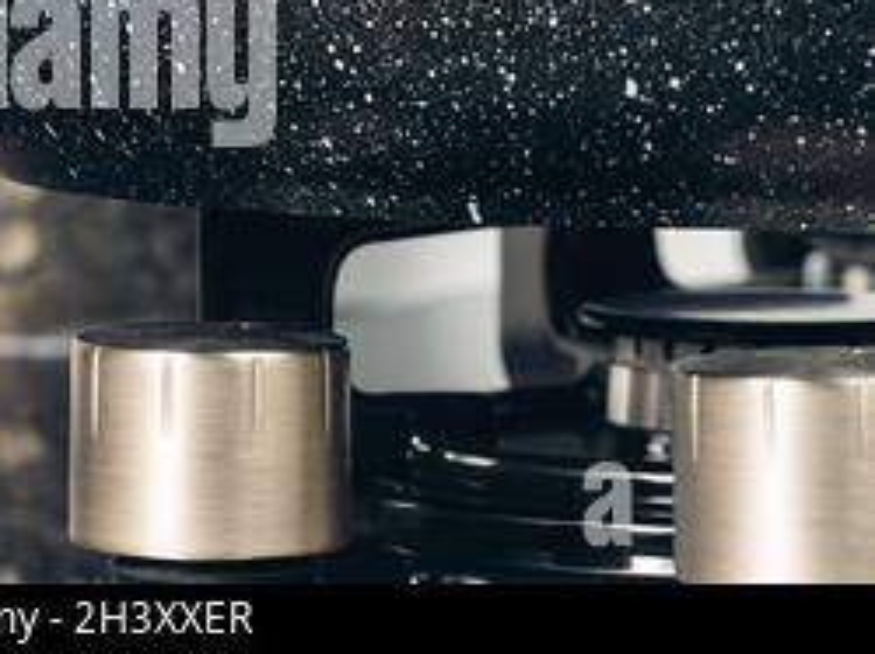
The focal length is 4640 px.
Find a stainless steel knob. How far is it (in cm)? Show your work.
Pixel: (208, 442)
Edges: (71, 438), (348, 442)
Span in the image = √((348 - 71)² + (442 - 438)²) = 277 px
Physical span ≈ 4.1 cm
Distance = focal length · physical span / span in the image = 4640 · 4.1 / 277 = 68.7 cm
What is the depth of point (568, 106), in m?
0.66
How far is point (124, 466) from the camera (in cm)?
69.2
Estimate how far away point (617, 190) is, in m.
0.67
